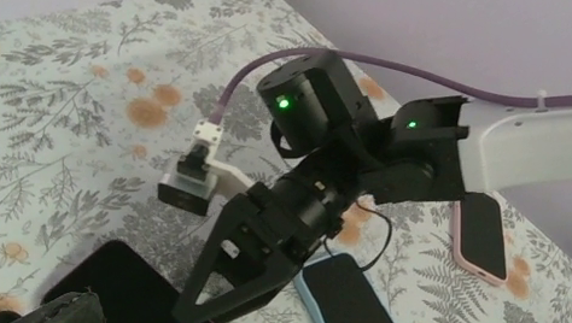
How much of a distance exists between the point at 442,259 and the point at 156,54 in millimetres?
410

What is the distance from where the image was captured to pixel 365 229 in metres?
0.58

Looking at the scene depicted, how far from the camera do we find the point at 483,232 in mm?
661

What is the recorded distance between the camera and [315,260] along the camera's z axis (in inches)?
20.17

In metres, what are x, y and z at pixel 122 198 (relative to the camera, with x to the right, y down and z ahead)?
(-0.140, 0.031, 0.472)

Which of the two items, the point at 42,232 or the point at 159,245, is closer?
the point at 42,232

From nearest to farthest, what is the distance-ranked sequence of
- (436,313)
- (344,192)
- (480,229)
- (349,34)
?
(344,192), (436,313), (480,229), (349,34)

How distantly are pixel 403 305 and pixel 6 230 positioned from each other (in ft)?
1.19

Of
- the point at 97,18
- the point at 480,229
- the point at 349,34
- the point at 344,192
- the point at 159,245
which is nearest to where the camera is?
the point at 344,192

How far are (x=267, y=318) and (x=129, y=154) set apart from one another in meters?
0.20

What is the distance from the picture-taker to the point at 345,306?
0.49m

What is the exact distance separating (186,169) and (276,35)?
0.41 metres

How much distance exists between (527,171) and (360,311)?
218mm

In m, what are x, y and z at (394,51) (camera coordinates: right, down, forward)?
(0.175, -0.179, 0.828)

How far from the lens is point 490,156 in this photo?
354 mm

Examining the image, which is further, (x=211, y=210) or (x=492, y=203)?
(x=492, y=203)

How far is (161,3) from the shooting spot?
2.233 ft

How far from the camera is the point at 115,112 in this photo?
1.742 ft

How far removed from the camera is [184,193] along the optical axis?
1.340 feet

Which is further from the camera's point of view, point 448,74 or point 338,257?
point 448,74

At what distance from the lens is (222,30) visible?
0.70 m

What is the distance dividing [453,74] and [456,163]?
47.0cm

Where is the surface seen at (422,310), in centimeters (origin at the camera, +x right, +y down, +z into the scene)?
(14.5, 15.6, 54.6)
